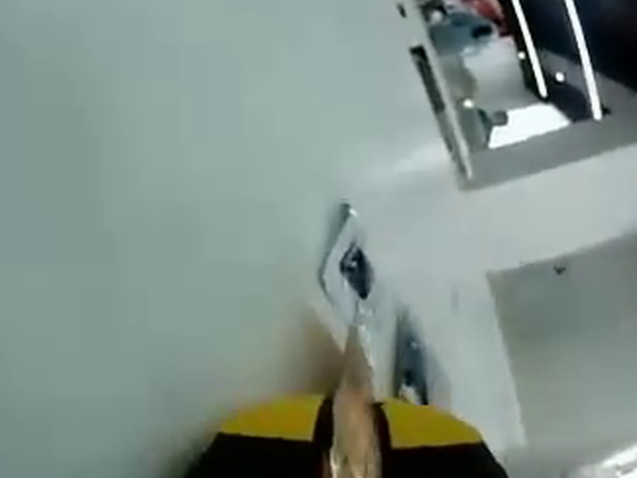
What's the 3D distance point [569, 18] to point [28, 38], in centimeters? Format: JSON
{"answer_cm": 532.4}
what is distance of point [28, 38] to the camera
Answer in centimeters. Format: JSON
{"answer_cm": 6.8}
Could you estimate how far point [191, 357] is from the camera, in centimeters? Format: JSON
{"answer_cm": 9.7}
